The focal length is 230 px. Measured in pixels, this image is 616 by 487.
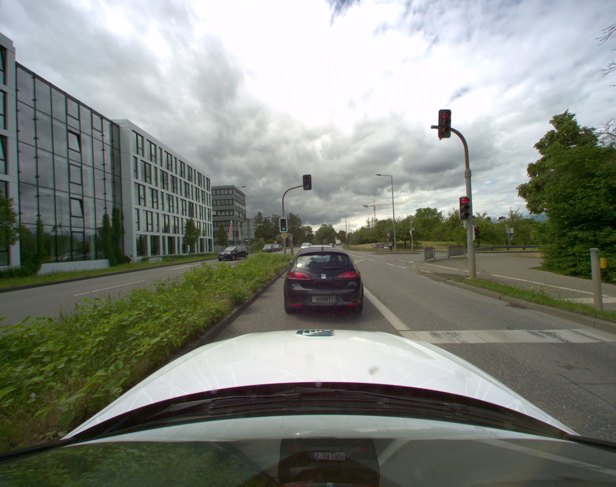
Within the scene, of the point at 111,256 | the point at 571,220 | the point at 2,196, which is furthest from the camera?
the point at 111,256

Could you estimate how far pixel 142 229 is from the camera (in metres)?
32.2

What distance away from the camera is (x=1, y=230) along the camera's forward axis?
13804mm

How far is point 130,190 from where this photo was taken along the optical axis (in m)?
30.4

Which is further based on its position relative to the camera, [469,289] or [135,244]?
[135,244]

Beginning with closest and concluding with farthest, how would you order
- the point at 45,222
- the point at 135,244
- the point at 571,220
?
the point at 571,220, the point at 45,222, the point at 135,244

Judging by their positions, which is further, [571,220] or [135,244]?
[135,244]

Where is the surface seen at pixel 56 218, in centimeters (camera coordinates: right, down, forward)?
(-2500, -225, 2253)

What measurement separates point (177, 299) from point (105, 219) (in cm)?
3204

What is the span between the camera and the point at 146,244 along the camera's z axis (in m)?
33.0

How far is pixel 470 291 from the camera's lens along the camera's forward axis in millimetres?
6912

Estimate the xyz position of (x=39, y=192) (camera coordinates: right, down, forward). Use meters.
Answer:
(-25.14, -4.53, 21.21)

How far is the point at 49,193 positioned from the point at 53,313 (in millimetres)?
25898

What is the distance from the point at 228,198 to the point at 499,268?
237ft

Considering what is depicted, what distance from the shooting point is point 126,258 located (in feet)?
98.2

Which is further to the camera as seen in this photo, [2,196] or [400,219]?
[400,219]

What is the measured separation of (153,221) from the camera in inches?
1358

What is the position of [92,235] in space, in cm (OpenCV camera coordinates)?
(-2527, -73, 2650)

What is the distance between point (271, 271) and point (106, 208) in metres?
29.7

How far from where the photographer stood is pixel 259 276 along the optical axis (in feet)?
24.3

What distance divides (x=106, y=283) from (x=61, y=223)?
26040 mm

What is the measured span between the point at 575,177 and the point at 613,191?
1.27 m

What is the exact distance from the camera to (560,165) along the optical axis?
384 inches
